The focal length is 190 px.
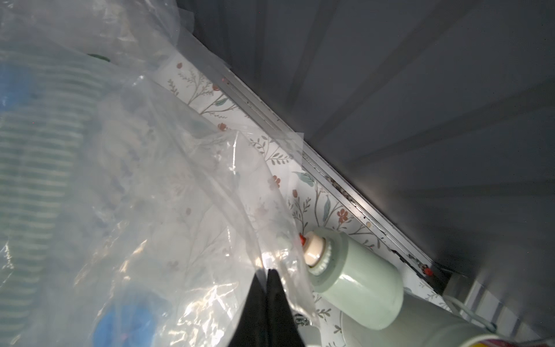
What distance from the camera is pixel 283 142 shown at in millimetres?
264

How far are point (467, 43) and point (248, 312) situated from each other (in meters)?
0.148

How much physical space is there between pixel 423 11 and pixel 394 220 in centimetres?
24.7

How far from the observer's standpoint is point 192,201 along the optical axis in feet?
0.732

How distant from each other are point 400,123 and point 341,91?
5.4cm

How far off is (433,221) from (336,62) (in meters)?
0.187

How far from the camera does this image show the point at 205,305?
20.7cm

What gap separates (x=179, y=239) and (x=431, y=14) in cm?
26.0

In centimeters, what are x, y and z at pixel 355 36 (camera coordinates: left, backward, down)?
(-5.7, -12.9, -8.3)

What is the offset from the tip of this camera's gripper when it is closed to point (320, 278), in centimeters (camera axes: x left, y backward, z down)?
(-4.4, -7.8, 3.8)

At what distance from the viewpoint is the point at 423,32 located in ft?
0.334

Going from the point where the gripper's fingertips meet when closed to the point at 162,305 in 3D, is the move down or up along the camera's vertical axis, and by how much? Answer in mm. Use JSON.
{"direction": "down", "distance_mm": 79}

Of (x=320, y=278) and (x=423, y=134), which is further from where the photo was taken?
(x=320, y=278)

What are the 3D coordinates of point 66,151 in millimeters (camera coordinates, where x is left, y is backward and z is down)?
(199, -191, -18)

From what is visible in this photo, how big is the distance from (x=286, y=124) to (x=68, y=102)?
0.251 m

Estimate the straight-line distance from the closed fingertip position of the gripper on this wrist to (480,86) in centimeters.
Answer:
14.2

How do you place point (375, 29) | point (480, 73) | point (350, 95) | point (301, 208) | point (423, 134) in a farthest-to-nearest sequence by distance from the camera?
point (301, 208), point (350, 95), point (423, 134), point (375, 29), point (480, 73)

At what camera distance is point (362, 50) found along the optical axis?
0.132 meters

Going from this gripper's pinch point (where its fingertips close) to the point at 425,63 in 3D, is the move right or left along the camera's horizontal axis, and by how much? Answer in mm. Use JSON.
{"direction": "right", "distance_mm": 89}

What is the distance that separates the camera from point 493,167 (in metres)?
0.123

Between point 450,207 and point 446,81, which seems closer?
point 446,81

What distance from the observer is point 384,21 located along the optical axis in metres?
0.111

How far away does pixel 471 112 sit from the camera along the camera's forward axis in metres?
0.111

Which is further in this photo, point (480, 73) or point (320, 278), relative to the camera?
point (320, 278)

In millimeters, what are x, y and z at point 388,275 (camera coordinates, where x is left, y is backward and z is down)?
(-100, -164, 82)

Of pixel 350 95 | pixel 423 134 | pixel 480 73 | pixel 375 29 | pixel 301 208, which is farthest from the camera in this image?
pixel 301 208

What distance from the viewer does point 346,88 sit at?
16.5 cm
